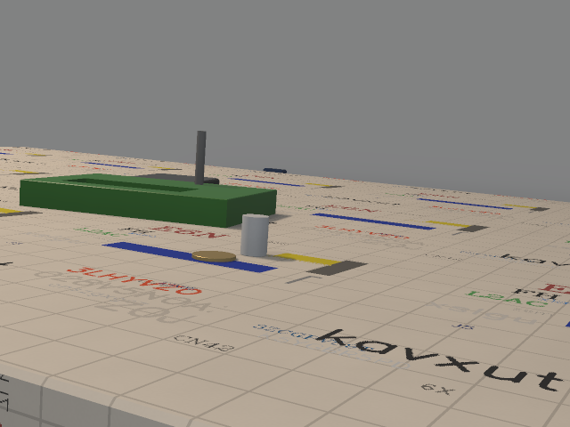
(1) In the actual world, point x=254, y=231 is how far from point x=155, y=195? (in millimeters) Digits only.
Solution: 143
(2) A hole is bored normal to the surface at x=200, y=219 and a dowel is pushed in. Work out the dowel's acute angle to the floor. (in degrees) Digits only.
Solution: 0
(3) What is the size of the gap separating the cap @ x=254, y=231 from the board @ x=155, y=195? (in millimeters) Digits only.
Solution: 95
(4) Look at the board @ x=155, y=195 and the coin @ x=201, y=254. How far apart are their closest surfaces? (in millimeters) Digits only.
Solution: 107
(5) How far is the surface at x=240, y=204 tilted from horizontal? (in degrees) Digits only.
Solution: 90
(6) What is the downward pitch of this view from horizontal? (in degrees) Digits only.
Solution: 7
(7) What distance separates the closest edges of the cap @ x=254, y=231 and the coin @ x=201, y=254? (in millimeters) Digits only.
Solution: 9
